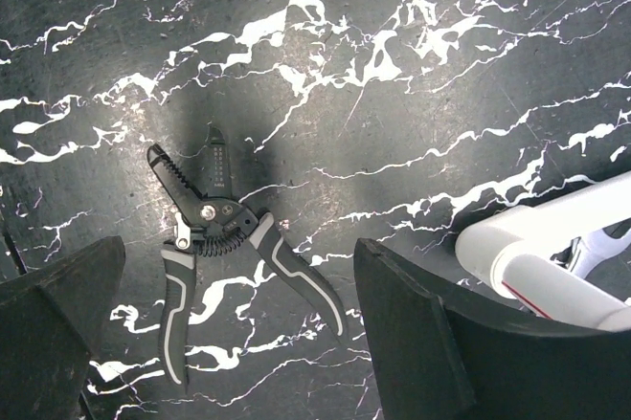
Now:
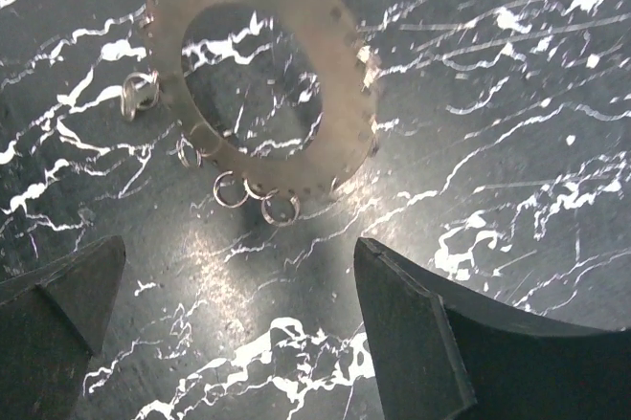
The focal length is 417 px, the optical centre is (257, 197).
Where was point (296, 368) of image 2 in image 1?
[307, 58]
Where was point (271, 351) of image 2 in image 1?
[284, 33]
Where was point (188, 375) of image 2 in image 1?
[180, 47]
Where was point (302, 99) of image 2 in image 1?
out of view
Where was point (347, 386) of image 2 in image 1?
[357, 88]
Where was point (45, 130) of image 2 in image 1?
out of view
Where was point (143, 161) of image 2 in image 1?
out of view
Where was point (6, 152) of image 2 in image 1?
out of view
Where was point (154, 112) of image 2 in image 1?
out of view
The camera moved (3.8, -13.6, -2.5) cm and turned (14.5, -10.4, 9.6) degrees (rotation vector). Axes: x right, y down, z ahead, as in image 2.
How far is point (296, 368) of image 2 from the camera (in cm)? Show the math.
Same point in image 1: (307, 58)
Lens distortion: small
Corrected for the turn = (307, 58) rotated by (-14.5, 10.4, -9.6) degrees = (366, 153)
Parallax in y = 153 - 368 = -215 px
Pixels from centre = 153 - 197 = -44 px
Depth = (focal length × move down - pixels from centre × move ahead) / parallax = (417 × (-13.6) - (-44) × (-2.5)) / (-215) = (-5671.2 - 110) / (-215) = -5781.2 / (-215) = 26.9 cm
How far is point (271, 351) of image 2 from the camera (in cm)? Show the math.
Same point in image 1: (284, 33)
Lens distortion: small
Corrected for the turn = (284, 33) rotated by (-14.5, 10.4, -9.6) degrees = (339, 135)
Parallax in y = 135 - 351 = -216 px
Pixels from centre = 135 - 197 = -62 px
Depth = (focal length × move down - pixels from centre × move ahead) / parallax = (417 × (-13.6) - (-62) × (-2.5)) / (-216) = (-5671.2 - 155) / (-216) = -5826.2 / (-216) = 27.0 cm
